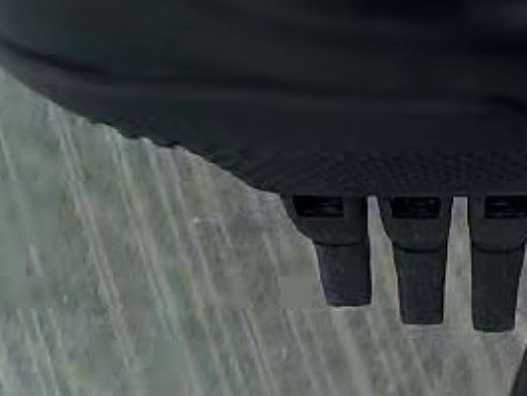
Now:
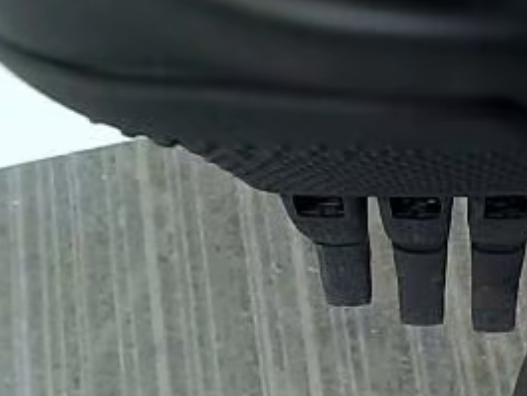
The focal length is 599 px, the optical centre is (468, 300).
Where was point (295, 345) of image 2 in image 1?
out of view
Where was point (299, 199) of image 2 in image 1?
on the gripper
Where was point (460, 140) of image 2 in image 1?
on the gripper
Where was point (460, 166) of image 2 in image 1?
on the gripper
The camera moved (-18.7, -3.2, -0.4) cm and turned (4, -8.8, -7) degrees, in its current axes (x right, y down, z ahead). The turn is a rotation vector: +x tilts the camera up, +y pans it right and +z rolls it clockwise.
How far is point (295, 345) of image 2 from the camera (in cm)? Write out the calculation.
Match in image 1: out of view, so can't triangulate
Depth by eye ≈ 61.0 cm
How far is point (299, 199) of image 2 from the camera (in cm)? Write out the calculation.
Match in image 1: it moves with the camera, so can't triangulate
Depth by eye ≈ 11.0 cm
